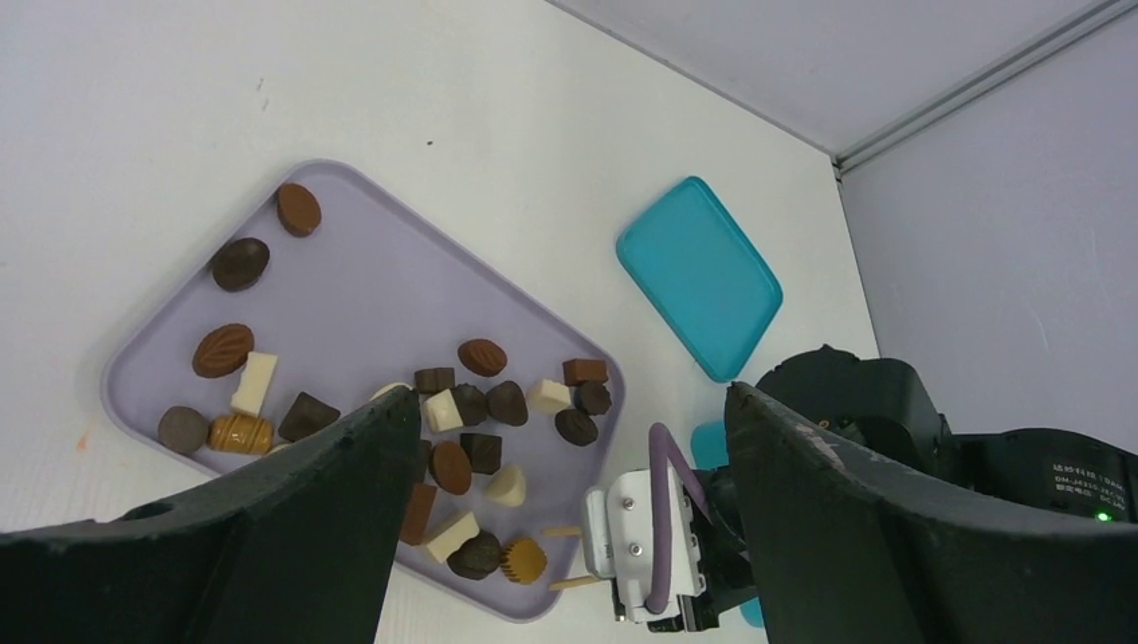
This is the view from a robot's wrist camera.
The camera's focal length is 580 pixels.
**Question:** 8 centimetres: is the chocolate at pixel (239, 262) wider than that? Return JSON.
**Answer:** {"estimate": false}

**Question:** Is it the lavender tray or the chocolate at pixel (239, 262) that's farther from the camera? Return JSON.
**Answer:** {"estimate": "lavender tray"}

